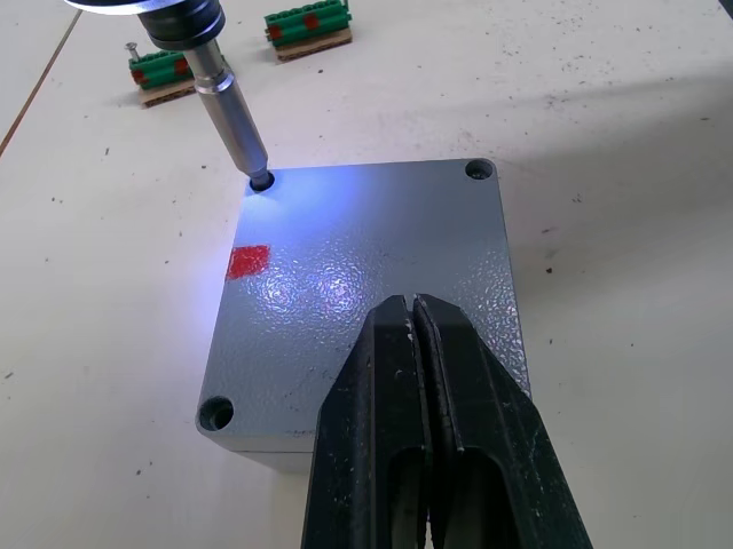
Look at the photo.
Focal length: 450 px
depth of the spot at pixel (586, 169)
Options: 107 millimetres | 59 millimetres | 196 millimetres | 359 millimetres
Answer: 196 millimetres
Now determine: the spot at pixel (116, 101) or the lid @ (367, 286), which is farther from the camera?
Options: the lid @ (367, 286) | the spot at pixel (116, 101)
Answer: the spot at pixel (116, 101)
how far is the spot at pixel (288, 491) from the lid @ (367, 286) in real life
Options: 371 millimetres | 219 millimetres | 76 millimetres | 129 millimetres
Answer: 76 millimetres
Distance of the spot at pixel (213, 84) from the lens?
Options: 291 millimetres | 171 millimetres | 494 millimetres | 101 millimetres
Answer: 101 millimetres
What's the camera depth reading for the spot at pixel (377, 277)?
Options: 51 millimetres | 23 millimetres | 241 millimetres | 110 millimetres
Answer: 110 millimetres
Find the depth of the spot at pixel (217, 47).
Options: 12 millimetres | 24 millimetres | 48 millimetres | 97 millimetres
Answer: 97 millimetres
